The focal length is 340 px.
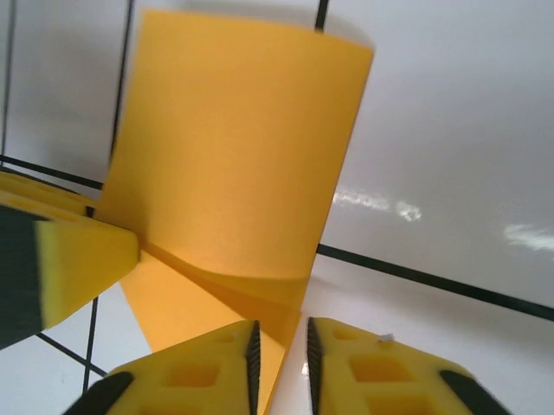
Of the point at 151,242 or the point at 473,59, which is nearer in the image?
the point at 473,59

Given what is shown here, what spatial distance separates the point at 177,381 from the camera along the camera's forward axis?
2.81 inches

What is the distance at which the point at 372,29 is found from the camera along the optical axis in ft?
0.383

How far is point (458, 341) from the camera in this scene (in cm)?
11.0

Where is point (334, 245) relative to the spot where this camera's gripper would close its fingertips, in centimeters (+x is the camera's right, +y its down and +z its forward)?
(1.9, -2.2, 3.3)

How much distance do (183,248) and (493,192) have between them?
11.6 cm

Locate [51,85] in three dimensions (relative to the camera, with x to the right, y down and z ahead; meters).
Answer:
(-0.128, -0.072, 0.192)

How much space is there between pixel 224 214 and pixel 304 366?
68 mm

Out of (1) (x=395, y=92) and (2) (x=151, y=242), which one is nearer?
(1) (x=395, y=92)

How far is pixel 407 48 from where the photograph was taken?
0.112 metres

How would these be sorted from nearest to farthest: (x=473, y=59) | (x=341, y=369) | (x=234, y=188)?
(x=341, y=369)
(x=473, y=59)
(x=234, y=188)

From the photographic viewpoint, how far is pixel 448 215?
0.359 ft

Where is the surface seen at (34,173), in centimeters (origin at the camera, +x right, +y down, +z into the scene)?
(-14.5, -2.3, 20.3)

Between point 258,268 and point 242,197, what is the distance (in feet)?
0.094

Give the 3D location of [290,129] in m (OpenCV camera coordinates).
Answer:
(0.005, -0.031, 0.128)

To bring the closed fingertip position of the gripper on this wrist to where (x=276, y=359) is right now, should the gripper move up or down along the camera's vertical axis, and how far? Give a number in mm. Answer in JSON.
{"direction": "down", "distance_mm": 25}

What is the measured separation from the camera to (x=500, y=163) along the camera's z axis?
0.103 metres

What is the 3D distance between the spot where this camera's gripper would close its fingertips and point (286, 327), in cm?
4.3

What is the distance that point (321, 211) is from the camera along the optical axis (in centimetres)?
12.7

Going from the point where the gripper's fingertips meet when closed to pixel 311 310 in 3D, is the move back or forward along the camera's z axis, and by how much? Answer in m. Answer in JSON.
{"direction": "forward", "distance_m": 0.038}

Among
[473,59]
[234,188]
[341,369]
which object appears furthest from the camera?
[234,188]

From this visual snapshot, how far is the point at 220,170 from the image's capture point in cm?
13.9

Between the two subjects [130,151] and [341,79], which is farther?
[130,151]

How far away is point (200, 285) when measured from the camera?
144 millimetres

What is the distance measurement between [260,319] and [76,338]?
0.125 metres

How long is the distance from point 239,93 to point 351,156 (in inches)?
2.00
